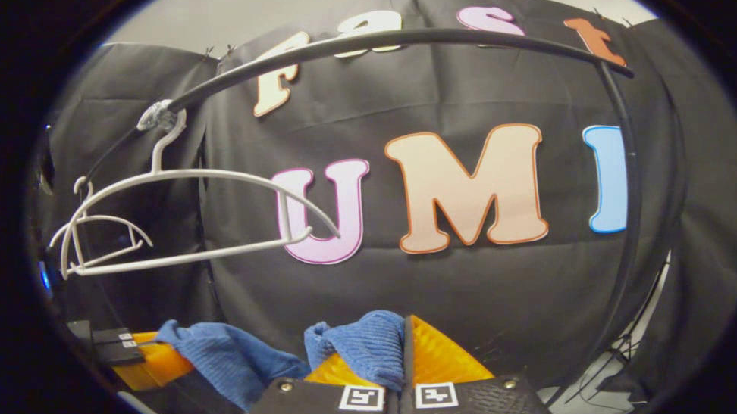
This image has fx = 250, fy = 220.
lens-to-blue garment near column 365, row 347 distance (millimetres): 95
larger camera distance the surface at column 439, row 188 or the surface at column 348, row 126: surface at column 348, row 126
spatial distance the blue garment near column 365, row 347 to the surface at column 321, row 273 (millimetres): 556
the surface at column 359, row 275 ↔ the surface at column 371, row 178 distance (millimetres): 278
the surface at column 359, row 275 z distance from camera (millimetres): 594
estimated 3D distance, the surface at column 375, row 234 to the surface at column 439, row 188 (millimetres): 199
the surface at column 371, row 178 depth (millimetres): 587
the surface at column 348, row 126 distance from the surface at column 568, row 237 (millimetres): 639
